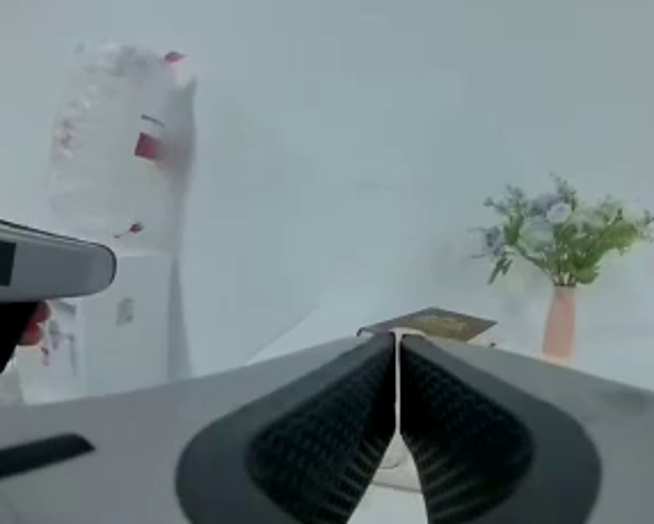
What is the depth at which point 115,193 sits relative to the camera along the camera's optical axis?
30.90 inches

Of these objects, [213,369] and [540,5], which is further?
[213,369]

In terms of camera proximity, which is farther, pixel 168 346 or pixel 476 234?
pixel 168 346

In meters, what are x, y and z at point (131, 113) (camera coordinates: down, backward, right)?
(-0.327, -0.746, -0.483)

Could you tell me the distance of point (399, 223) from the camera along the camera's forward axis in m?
0.771

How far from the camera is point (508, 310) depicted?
2.360ft

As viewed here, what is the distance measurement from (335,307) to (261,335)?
20.9 centimetres

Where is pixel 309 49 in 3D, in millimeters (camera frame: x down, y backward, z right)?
(-542, -789, -62)

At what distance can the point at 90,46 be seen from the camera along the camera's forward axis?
2.199ft

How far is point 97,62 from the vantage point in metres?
0.674

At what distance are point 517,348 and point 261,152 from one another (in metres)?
0.734

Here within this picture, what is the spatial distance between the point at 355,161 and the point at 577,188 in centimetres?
52.5

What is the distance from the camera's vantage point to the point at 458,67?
0.683 metres

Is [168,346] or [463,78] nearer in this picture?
[463,78]

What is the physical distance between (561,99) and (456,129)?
270mm

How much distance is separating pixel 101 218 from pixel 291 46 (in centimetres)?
64.2

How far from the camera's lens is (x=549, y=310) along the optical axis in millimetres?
564

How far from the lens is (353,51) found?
2.480 feet

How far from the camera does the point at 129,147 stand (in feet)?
2.502

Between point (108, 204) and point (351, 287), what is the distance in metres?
0.608

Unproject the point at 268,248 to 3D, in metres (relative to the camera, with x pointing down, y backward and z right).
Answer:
(-0.032, -0.873, -0.144)
